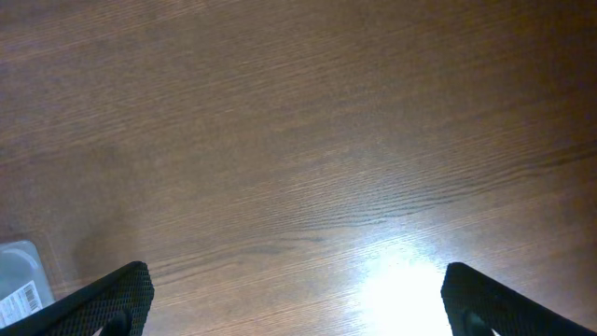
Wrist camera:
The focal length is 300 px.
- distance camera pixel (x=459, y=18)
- Around 34cm.
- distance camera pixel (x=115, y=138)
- Around 33cm.
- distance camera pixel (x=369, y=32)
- Around 33cm.
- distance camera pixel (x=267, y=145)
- Around 34cm.
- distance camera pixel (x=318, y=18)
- Around 33cm.
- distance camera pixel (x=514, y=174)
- Around 36cm.
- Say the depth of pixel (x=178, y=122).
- 33cm or so.
